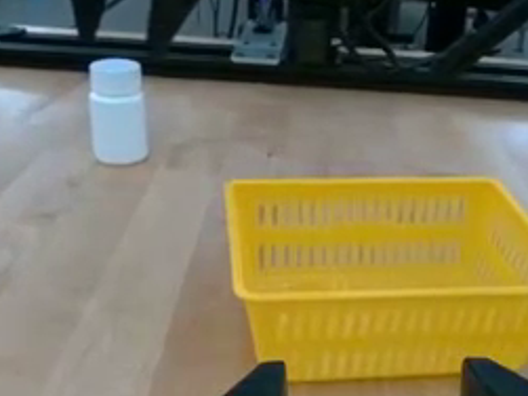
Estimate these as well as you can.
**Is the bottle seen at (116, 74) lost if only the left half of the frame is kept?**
no

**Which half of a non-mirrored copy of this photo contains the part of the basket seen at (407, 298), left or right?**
right

